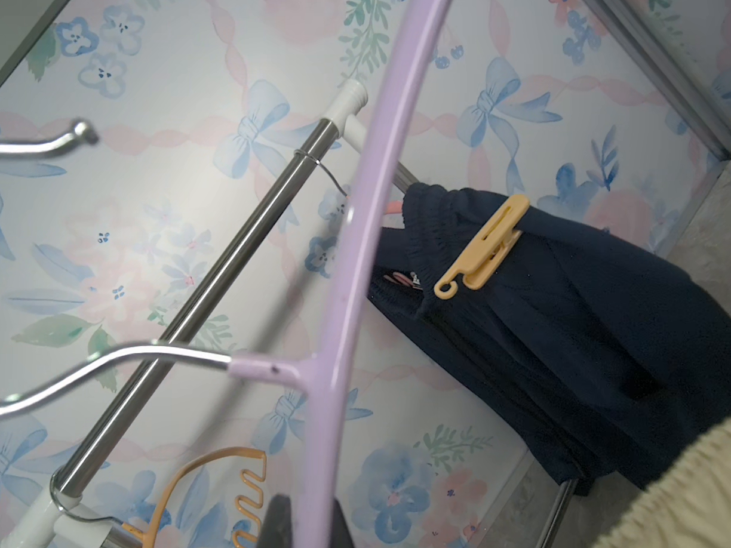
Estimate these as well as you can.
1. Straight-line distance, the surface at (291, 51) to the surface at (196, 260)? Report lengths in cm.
I'd say 32.2 centimeters.
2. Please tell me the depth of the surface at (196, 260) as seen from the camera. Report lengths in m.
Close to 0.556 meters.
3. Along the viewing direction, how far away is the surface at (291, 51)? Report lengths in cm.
Estimated at 59.1 centimeters.
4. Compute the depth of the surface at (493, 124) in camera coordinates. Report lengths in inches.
It's about 27.0 inches away.
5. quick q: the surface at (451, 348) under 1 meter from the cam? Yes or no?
Yes
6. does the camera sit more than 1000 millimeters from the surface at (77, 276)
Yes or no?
No
